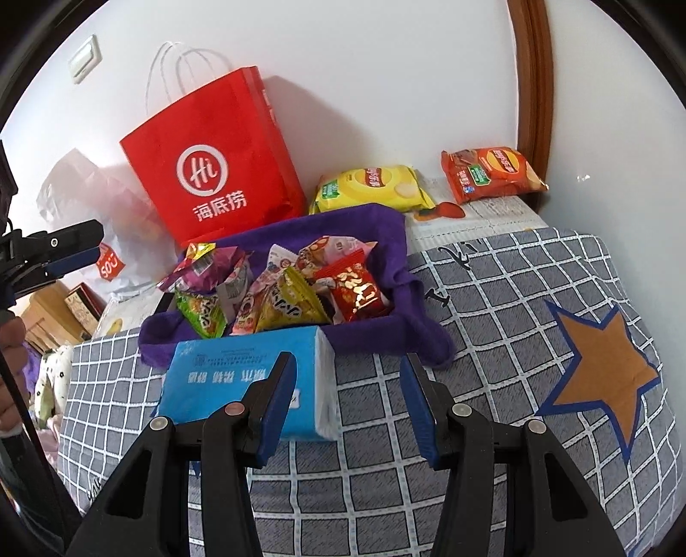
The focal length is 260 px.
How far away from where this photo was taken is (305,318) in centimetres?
25.8

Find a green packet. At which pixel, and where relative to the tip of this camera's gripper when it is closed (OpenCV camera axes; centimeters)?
(202, 311), offset (-17.2, -1.4, 14.5)

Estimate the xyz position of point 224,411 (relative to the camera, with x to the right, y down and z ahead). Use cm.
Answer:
(-4.0, 3.9, 7.3)

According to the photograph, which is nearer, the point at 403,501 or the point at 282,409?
the point at 282,409

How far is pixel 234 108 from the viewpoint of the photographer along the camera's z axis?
25.0 cm

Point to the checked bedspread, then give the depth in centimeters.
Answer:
[493,300], 24.8 centimeters

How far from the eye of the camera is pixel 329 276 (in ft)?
0.795

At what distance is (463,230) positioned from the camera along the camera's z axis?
338 millimetres

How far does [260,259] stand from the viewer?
37.3 centimetres

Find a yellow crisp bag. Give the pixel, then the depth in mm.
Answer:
[373,187], 389 mm

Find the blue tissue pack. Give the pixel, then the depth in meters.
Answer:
[240,377], 0.182 meters

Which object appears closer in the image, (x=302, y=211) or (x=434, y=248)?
(x=434, y=248)

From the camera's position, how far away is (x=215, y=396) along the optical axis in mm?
175

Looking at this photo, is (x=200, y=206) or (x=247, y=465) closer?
(x=247, y=465)

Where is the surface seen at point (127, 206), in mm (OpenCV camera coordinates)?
(-387, -150, 325)

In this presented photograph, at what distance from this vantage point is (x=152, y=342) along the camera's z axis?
0.275 meters

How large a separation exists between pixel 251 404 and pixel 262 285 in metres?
0.232

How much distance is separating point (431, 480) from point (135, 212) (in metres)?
0.553

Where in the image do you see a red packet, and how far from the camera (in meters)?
[358, 291], 0.237 meters

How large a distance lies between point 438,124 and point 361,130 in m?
0.143

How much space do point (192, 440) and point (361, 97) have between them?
471 millimetres

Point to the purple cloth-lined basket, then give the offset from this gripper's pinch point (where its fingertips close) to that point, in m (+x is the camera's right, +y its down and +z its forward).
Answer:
(388,240), offset (0.046, -0.096, 0.173)

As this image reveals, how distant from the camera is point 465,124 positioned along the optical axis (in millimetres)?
387
